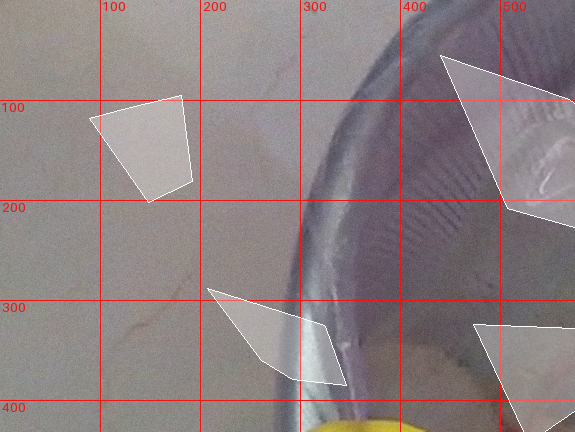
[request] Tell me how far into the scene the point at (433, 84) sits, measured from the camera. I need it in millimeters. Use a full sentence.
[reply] From where the picture was taken, the point at (433, 84) is about 158 mm away.
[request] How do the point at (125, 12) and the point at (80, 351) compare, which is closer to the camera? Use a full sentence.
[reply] When the point at (125, 12) and the point at (80, 351) are compared by distance to the camera, the closer is the point at (80, 351).
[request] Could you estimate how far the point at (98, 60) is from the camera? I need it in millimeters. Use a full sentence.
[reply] The range from the camera to the point at (98, 60) is 476 mm.
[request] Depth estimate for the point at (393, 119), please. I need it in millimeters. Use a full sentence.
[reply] From the viewpoint of this photo, the point at (393, 119) is 144 mm away.
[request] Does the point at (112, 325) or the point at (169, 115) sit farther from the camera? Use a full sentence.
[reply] In terms of distance to the camera, between the point at (112, 325) and the point at (169, 115) the larger belongs to the point at (169, 115).
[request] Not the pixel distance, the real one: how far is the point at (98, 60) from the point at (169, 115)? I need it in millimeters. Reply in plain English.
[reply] Straight-line distance, the point at (98, 60) to the point at (169, 115): 58 mm.
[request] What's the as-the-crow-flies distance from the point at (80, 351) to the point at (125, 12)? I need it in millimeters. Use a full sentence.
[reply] The direct distance between the point at (80, 351) and the point at (125, 12) works out to 225 mm.
